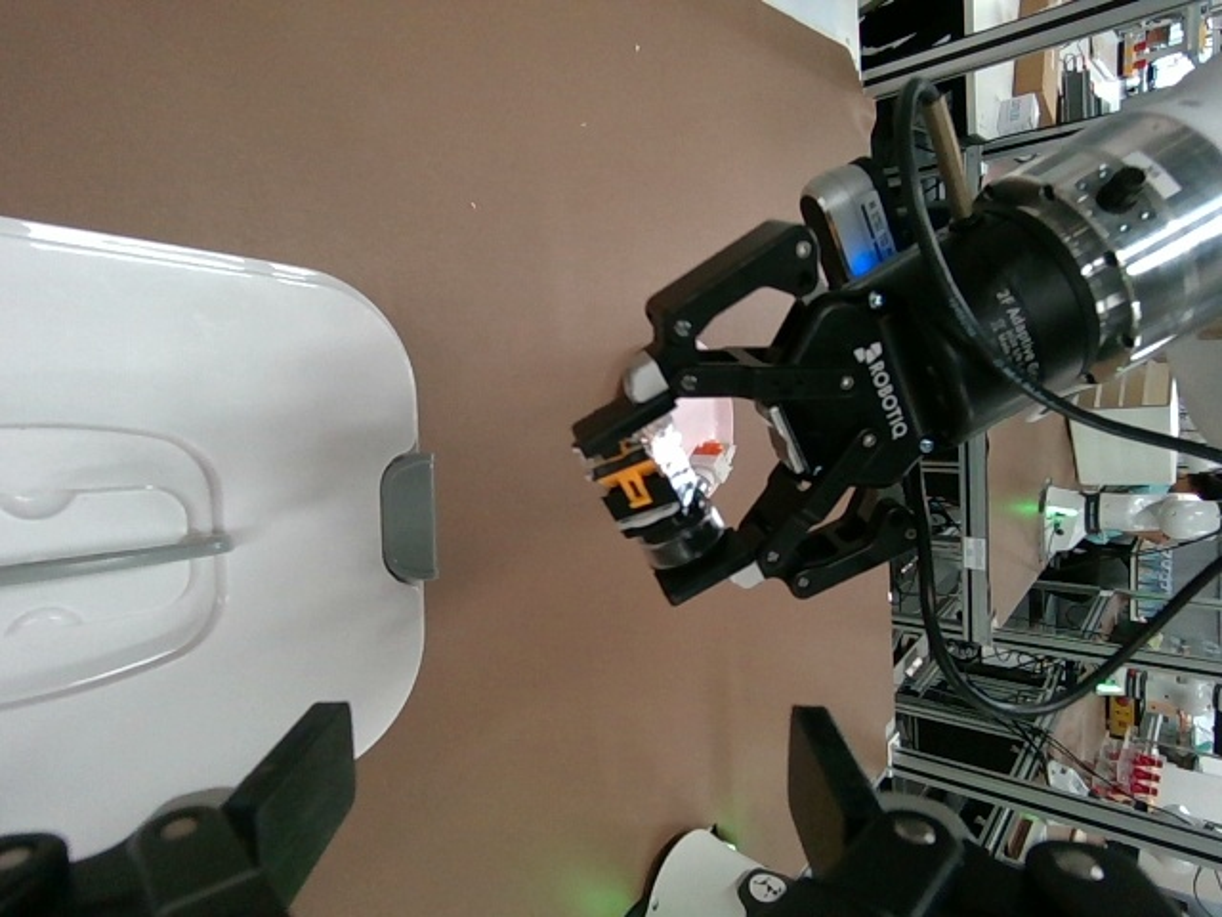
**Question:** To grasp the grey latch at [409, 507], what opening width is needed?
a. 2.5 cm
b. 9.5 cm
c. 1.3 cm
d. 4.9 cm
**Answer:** a. 2.5 cm

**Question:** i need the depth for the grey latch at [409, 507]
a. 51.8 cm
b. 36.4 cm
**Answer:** b. 36.4 cm

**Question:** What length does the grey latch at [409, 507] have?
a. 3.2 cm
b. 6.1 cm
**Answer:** b. 6.1 cm

